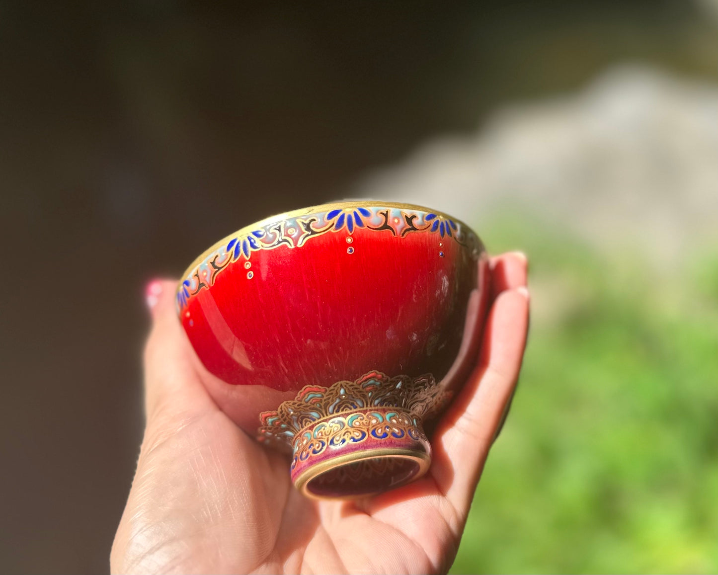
Estimate how far from the lens the red teacup is. Answer in centimetres. Number only. 21.3
What's the grasp width for the red teacup, in centimetres? Number only. 9.0
